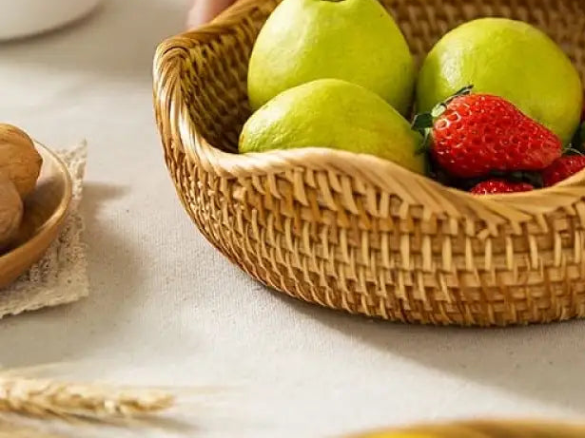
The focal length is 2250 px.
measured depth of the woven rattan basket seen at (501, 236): 0.800m
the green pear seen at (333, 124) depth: 0.842m
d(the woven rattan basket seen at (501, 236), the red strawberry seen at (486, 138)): 0.052m
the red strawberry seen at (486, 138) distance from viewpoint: 0.841m
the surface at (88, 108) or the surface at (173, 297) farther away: The surface at (88, 108)
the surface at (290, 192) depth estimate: 0.807m
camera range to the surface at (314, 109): 0.846m
